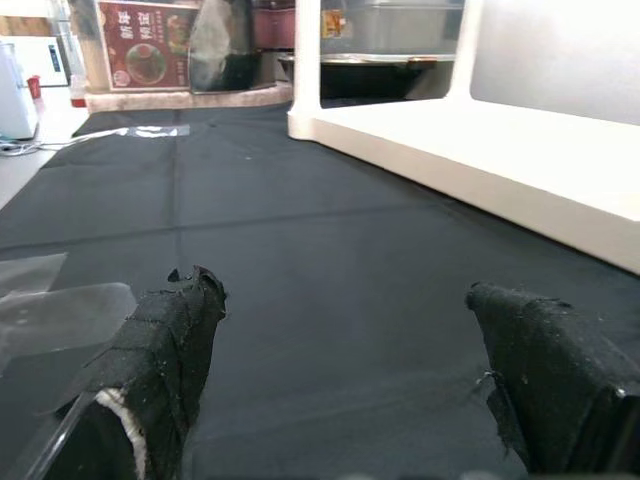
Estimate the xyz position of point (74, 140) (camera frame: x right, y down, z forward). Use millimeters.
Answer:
(-330, -131, 537)

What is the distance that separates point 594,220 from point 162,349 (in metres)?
0.310

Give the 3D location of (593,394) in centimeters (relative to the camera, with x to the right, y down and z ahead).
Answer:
(4.0, 2.3, 6.1)

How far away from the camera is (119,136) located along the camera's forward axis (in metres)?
0.554

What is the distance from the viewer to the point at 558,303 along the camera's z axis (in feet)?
0.260

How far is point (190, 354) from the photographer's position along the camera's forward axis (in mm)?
80

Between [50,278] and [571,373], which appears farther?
[50,278]

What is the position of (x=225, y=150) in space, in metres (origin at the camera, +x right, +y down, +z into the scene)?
(-0.122, -0.110, 0.503)

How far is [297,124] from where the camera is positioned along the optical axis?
55.7cm

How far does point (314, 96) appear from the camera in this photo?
1.836ft

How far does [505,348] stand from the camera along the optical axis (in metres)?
0.087

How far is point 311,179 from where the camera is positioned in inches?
16.45

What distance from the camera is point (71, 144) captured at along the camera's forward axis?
51.5cm

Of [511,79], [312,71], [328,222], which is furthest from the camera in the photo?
[511,79]

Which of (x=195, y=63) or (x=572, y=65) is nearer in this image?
(x=572, y=65)

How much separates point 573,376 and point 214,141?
0.533m

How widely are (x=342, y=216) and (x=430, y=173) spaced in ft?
0.390

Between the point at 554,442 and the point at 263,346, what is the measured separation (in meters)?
0.145

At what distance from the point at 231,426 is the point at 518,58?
86.8cm

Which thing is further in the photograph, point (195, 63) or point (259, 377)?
point (195, 63)

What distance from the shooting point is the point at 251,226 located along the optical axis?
0.316m

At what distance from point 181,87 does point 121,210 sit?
2.453 ft

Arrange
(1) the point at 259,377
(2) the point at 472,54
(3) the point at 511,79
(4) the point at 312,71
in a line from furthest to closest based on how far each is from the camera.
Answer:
(3) the point at 511,79
(2) the point at 472,54
(4) the point at 312,71
(1) the point at 259,377
